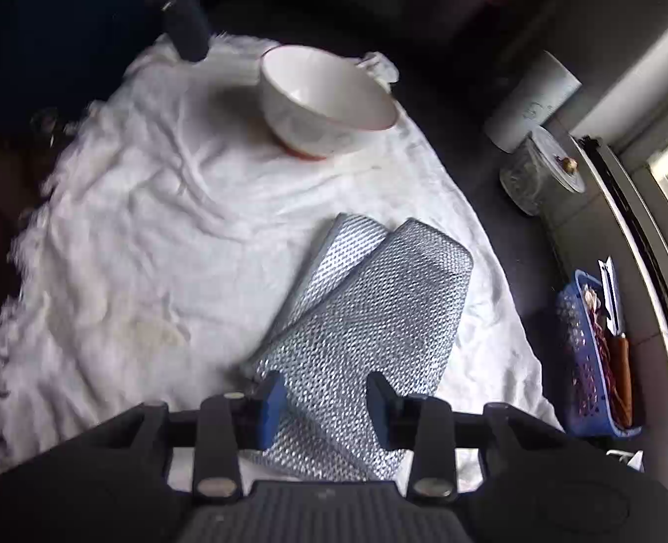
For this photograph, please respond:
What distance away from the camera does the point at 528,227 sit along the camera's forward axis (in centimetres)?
42.9

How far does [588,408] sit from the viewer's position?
0.25m

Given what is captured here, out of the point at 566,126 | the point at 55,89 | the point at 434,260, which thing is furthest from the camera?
the point at 55,89

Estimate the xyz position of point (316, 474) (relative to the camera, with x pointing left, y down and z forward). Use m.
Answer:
(0.009, 0.101, 0.165)

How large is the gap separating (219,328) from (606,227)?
45.7cm

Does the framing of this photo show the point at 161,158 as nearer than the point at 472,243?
Yes

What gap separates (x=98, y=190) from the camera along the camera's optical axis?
0.640ft

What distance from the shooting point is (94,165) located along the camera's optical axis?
0.20m

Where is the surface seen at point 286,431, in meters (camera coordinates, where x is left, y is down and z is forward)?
(0.024, 0.080, 0.171)

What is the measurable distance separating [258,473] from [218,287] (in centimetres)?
10.5

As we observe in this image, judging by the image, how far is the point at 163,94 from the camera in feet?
0.87

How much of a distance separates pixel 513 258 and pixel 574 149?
0.25 metres

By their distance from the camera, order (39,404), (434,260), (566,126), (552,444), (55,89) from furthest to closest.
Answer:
(55,89), (566,126), (434,260), (39,404), (552,444)

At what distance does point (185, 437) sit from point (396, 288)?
187 mm

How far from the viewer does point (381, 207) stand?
305 millimetres

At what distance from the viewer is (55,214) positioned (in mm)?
173

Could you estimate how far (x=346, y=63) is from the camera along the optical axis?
29.6 centimetres

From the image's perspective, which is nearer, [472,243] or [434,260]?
[434,260]

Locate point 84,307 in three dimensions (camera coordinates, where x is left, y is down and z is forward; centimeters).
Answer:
(13.1, 1.7, 16.1)

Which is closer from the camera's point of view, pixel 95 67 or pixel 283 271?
pixel 283 271

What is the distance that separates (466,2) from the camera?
1.474ft

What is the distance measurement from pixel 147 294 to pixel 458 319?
205mm

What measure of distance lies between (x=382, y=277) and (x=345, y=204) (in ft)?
0.23
